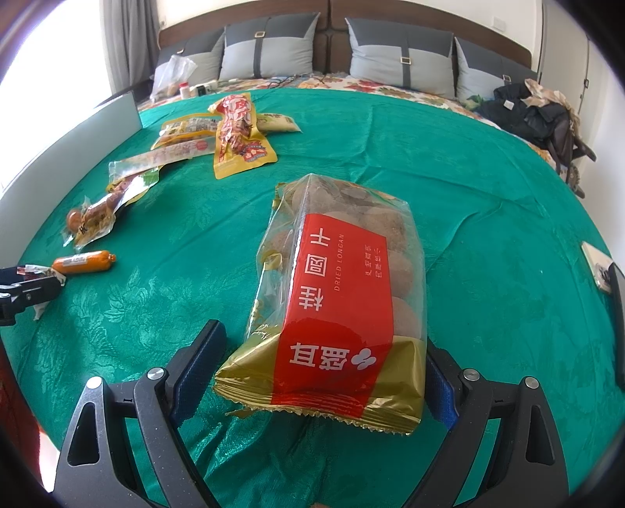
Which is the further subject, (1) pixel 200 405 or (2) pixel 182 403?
(1) pixel 200 405

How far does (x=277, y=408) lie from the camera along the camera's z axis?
67 mm

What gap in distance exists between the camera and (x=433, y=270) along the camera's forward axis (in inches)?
5.40

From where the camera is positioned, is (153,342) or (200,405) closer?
(200,405)

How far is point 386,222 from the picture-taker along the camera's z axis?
10.7cm

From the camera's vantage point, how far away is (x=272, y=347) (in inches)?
2.72

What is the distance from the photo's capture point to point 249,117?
23.4 cm

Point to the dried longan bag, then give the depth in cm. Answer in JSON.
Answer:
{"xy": [343, 297], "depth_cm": 7.6}

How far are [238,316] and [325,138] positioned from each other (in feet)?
0.748

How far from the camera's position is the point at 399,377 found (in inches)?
2.72

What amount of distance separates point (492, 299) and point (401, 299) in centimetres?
9.5

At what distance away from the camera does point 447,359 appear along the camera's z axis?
76mm

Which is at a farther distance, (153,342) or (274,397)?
(153,342)

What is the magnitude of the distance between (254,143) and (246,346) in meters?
0.215

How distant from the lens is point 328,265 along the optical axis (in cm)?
8.1

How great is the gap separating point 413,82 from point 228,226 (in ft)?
4.038

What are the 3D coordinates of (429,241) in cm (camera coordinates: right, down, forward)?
(8.6, -1.2, 15.3)

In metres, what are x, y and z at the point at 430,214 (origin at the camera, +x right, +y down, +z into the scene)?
(0.097, -0.035, 0.170)
